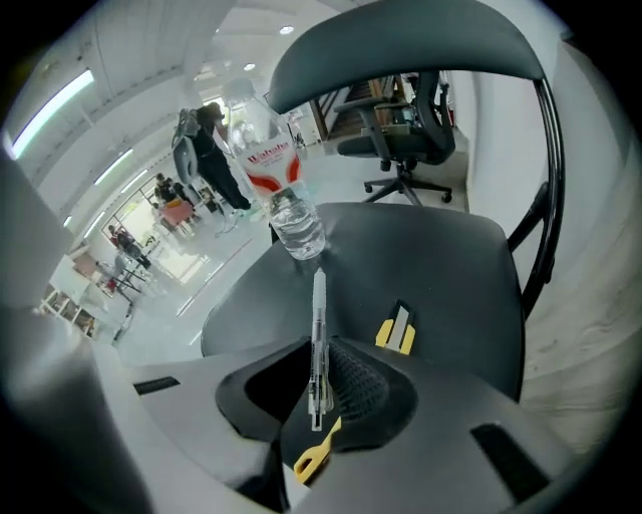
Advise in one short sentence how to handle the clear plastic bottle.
Grip it gently around the middle and keep it upright so the thin plastic isn't crushed.
Distance of the surface at <218, 292> from the lens (millimeters)?
The depth is 988mm.
What's nearer the camera in this picture, the surface at <430, 199> or the surface at <455, 256>?
It looks like the surface at <455, 256> is nearer.
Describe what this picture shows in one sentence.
A gripper holds a slim clear pen in front of a black chair with a plastic bottle and a yellow-and-black object on its seat, while people stand and sit in a bright white room behind.
Give me the range from the camera to the surface at <216, 268>. (in millimeters)
Around 1217mm.
Can you tell me whether the surface at <376, 239> or the bottle at pixel <284, 196> is closer to the camera?
The bottle at pixel <284, 196> is nearer.
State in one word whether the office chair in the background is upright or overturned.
Upright
